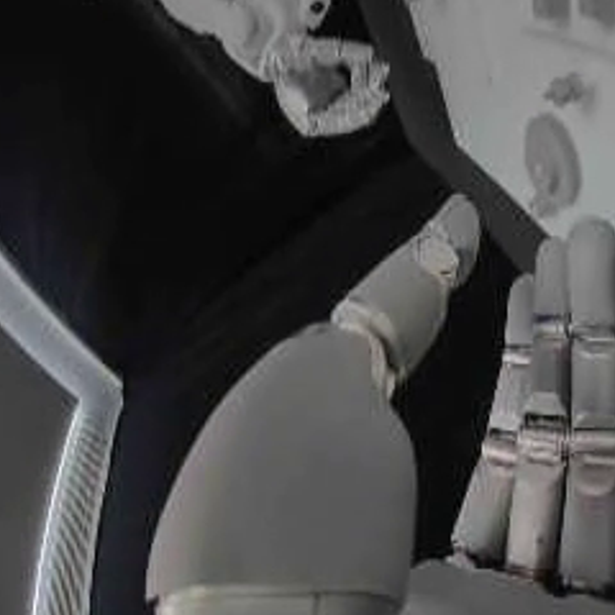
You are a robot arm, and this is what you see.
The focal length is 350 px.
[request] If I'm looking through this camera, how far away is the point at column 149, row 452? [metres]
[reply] 1.349 metres
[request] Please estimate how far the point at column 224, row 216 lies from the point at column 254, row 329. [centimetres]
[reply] 35.7 centimetres
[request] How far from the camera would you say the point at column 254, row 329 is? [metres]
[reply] 1.328 metres
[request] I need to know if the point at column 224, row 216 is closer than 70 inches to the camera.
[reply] yes
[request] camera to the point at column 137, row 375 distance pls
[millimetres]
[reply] 1671 millimetres
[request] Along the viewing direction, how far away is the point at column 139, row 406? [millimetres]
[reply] 1545 millimetres
